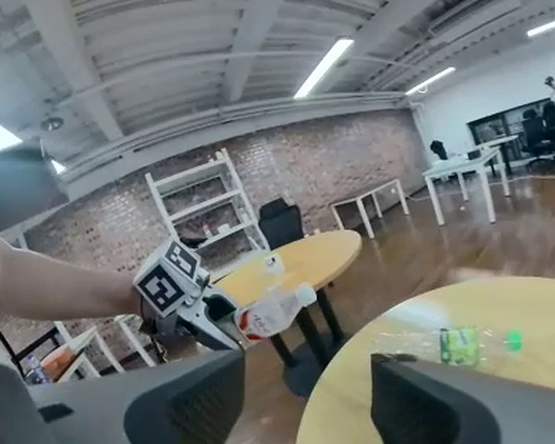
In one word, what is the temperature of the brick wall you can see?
Unknown
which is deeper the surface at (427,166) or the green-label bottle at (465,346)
The surface at (427,166)
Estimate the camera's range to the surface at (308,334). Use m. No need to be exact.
Around 1.0 metres
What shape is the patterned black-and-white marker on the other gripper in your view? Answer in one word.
Square
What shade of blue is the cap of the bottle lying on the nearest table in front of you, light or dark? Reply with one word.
Neither—green
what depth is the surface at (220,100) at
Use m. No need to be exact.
Around 3.2 metres
